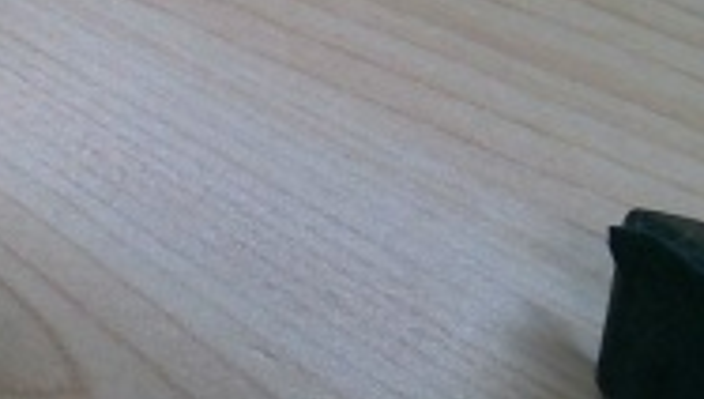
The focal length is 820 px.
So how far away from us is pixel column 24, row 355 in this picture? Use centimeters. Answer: roughly 9.6 cm
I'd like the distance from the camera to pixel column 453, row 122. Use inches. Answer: roughly 4.9 in
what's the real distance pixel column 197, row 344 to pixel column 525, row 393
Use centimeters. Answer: roughly 4.0 cm
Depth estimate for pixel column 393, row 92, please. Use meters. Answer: roughly 0.124 m
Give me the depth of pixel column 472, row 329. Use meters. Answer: roughly 0.109 m
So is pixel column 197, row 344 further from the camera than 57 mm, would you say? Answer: yes
